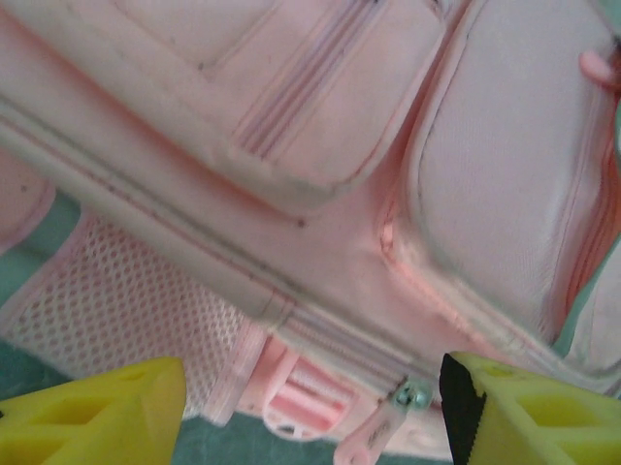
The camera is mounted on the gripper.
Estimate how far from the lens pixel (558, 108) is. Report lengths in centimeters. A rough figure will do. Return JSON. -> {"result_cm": 20}
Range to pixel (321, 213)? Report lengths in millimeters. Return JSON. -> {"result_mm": 133}
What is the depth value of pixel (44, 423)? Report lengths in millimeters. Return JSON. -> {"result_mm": 65}
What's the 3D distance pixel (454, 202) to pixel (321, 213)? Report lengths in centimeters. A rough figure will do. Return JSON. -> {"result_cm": 5}
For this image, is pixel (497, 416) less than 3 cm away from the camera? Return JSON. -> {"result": false}
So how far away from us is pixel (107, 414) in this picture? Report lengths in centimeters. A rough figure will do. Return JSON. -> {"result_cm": 7}
